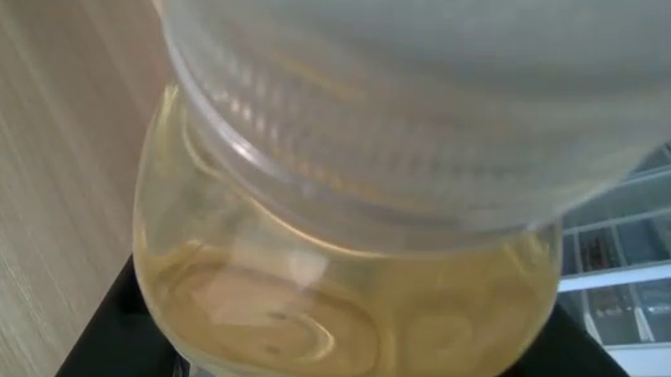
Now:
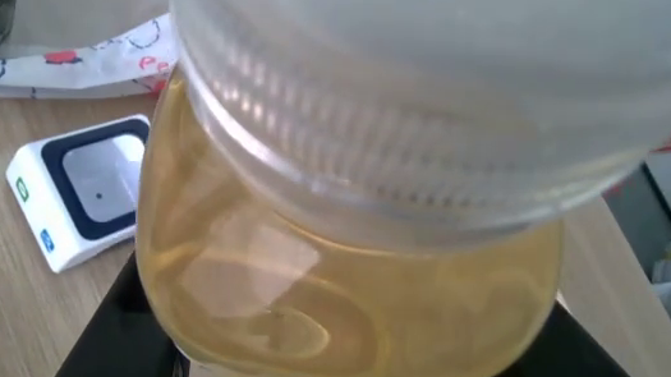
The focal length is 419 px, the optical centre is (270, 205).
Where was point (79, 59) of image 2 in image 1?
out of view
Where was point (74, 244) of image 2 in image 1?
out of view
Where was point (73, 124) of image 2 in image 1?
out of view
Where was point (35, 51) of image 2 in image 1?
out of view
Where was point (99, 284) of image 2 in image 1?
out of view
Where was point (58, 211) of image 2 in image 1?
out of view
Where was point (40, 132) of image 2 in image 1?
out of view
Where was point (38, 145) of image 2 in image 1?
out of view
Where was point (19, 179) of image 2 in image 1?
out of view
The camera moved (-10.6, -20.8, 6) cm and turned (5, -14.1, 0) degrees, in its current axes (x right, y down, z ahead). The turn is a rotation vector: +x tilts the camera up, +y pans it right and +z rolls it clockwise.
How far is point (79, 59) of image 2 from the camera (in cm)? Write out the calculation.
In image 1: out of view, so can't triangulate
Estimated depth ≈ 35.1 cm
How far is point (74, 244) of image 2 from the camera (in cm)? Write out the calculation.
In image 1: out of view, so can't triangulate
Estimated depth ≈ 30.8 cm
